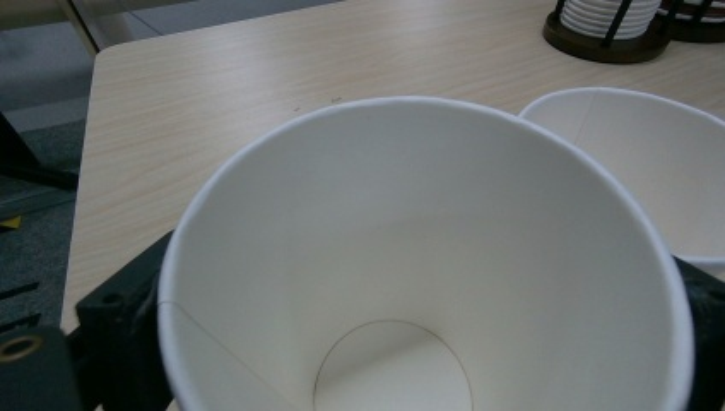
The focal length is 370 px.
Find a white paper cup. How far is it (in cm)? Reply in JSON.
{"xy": [419, 264], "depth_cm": 12.6}
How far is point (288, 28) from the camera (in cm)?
39.4
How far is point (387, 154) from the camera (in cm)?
9.9
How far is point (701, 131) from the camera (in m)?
0.12
